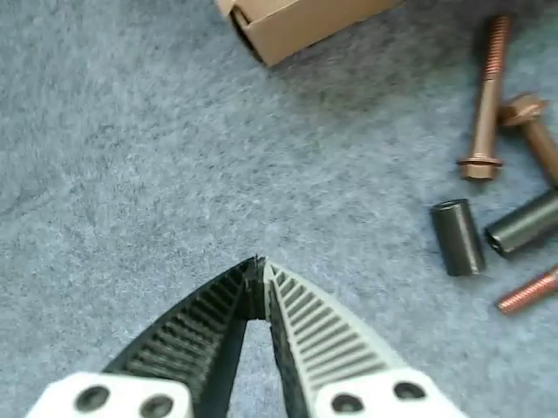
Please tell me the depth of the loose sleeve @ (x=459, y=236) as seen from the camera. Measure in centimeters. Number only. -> 17.9
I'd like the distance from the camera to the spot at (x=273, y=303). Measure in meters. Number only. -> 0.112
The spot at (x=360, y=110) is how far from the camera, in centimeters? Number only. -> 19.4
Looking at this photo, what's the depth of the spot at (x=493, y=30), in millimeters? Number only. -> 179
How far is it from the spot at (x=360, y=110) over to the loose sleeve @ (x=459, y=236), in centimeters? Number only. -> 7.5
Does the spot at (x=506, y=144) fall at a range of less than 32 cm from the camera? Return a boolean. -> true
